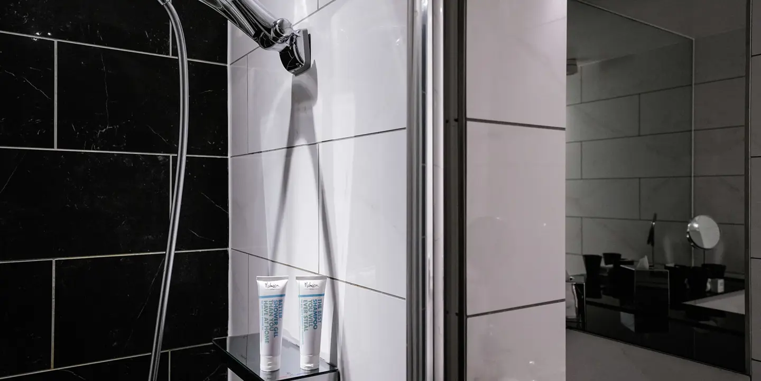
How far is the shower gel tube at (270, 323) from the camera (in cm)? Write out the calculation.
Edges: (272, 276), (272, 371)
Real size ~ 15.3 cm
Size in the image = 371 - 276 = 95 px
Focal length ~ 520 px
Depth = focal length * real size / size in the image = 520 * 15.3 / 95 = 83.7 cm
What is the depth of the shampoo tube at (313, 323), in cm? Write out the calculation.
Edges: (310, 276), (314, 369)
Real size ~ 14.5 cm
Size in the image = sqrt((314 - 310)**2 + (369 - 276)**2) = 93 px
Depth = focal length * real size / size in the image = 520 * 14.5 / 93 = 81.1 cm
